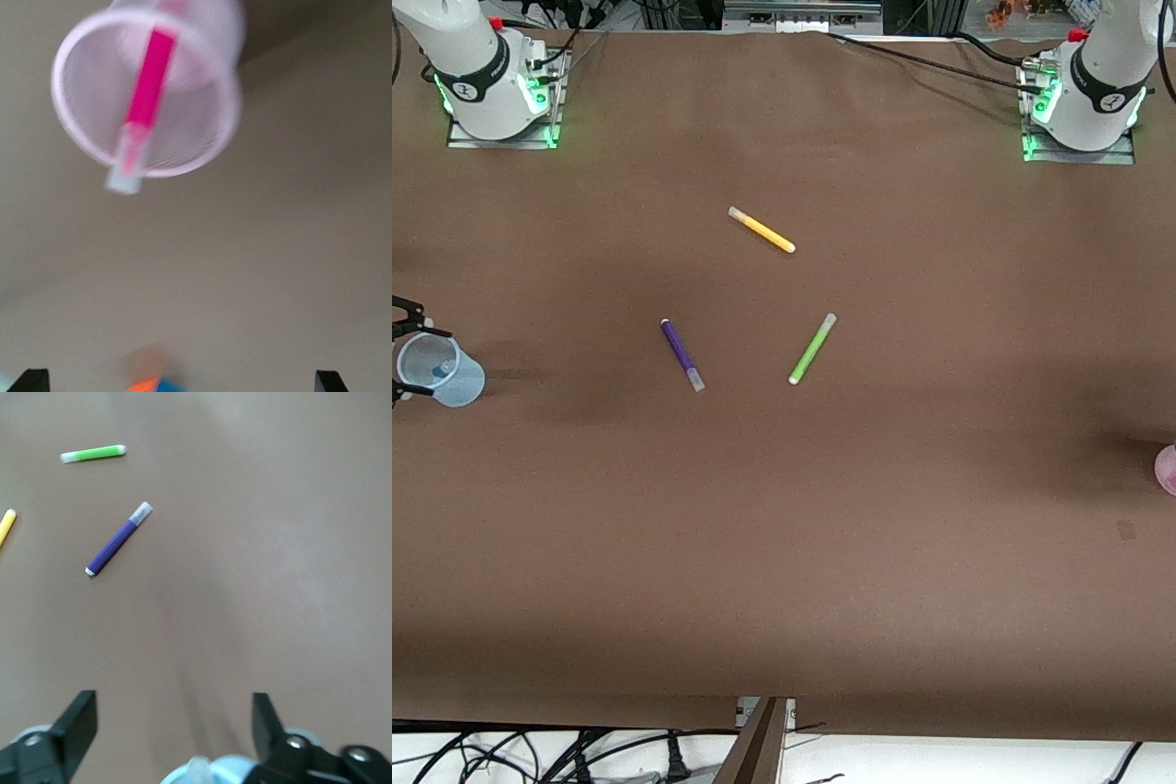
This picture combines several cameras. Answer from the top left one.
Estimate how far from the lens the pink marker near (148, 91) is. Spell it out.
Twenty-five centimetres.

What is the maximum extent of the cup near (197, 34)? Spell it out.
Twelve centimetres.

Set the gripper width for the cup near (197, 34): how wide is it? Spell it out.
Nine centimetres.

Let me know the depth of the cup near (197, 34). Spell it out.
Twenty centimetres.

